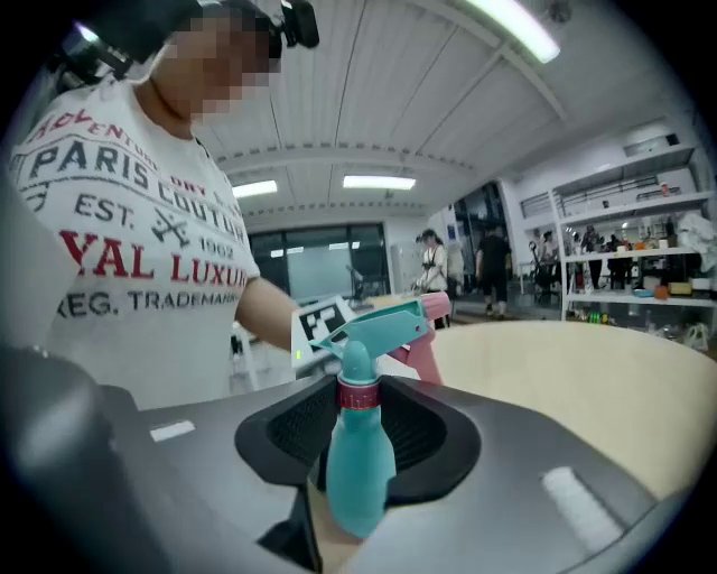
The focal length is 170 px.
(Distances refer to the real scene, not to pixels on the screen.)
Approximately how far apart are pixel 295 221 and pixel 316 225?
604 millimetres

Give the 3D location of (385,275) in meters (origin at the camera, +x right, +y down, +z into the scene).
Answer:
(0.755, -0.459, 4.676)

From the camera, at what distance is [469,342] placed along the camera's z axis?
1.619 feet

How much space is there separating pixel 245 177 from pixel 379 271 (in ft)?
12.150

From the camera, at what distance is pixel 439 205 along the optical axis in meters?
3.755

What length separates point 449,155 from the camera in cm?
215.3

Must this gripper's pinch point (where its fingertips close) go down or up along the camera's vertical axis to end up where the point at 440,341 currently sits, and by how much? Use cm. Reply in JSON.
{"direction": "down", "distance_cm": 12.5}

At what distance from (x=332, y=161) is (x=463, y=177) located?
2.605m

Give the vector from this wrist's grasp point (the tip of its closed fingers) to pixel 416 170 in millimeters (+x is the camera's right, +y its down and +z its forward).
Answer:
(1060, -2277, 2533)

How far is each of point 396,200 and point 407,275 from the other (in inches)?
74.89

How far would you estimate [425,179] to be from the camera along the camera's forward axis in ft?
9.620

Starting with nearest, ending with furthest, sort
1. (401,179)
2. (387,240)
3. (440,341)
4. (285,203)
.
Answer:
(440,341) → (401,179) → (285,203) → (387,240)

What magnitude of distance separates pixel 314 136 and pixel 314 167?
681 mm

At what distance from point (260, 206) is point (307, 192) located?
115.2 centimetres

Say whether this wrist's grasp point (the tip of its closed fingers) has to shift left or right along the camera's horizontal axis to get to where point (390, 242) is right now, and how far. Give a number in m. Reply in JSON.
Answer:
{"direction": "right", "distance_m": 0.834}

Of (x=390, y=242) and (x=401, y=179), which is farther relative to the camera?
(x=390, y=242)

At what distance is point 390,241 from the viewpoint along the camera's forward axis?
430.9 centimetres

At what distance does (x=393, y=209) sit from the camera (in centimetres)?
419.4

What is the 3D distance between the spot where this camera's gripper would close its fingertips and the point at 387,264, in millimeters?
4622

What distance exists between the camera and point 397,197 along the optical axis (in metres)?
3.734

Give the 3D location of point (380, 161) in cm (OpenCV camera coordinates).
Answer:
(31.6, -192.4, 213.8)

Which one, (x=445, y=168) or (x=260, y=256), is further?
(x=260, y=256)

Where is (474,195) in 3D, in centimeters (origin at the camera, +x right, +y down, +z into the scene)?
(392.6, -326.9, 464.0)

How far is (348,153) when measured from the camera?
199.0 cm

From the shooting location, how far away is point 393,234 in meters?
4.319

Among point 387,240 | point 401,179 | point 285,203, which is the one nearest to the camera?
point 401,179

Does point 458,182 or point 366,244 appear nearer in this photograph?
point 458,182
